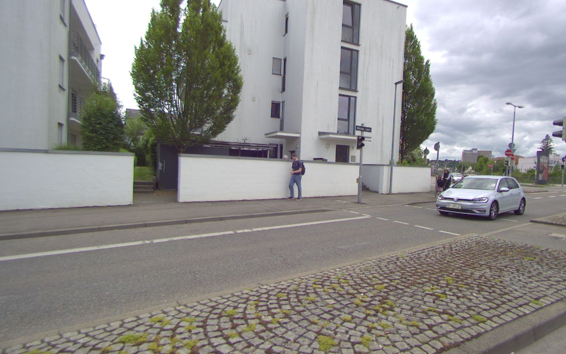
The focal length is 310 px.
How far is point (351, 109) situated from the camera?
22469 millimetres

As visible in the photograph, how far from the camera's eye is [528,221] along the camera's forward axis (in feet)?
29.9

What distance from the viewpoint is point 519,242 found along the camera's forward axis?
239 inches

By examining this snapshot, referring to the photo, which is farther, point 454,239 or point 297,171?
point 297,171

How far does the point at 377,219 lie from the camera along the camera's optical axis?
9147 millimetres

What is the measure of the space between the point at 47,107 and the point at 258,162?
28.7 ft

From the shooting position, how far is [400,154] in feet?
77.9

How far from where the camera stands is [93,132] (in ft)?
37.8

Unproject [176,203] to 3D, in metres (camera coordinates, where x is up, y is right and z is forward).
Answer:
(-0.83, -3.48, 10.15)

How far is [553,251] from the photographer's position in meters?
5.42

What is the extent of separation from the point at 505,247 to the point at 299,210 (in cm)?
610

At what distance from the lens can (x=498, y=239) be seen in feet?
20.3

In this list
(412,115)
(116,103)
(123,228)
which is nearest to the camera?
(123,228)

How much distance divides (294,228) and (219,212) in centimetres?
260

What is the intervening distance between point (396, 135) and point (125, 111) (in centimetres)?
1700

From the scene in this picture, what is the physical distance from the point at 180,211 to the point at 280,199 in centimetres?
445

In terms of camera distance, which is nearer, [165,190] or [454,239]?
[454,239]

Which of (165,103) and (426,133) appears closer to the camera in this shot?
(165,103)

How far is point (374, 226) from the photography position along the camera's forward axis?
8.01 m

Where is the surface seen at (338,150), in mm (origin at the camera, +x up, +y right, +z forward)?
(1866, 4127, 23096)

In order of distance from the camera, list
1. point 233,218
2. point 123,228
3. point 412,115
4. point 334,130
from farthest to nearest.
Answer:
point 412,115 → point 334,130 → point 233,218 → point 123,228

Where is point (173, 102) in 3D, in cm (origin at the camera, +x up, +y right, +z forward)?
(301, -460, 1305)

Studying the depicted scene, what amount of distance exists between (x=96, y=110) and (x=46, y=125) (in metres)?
2.79
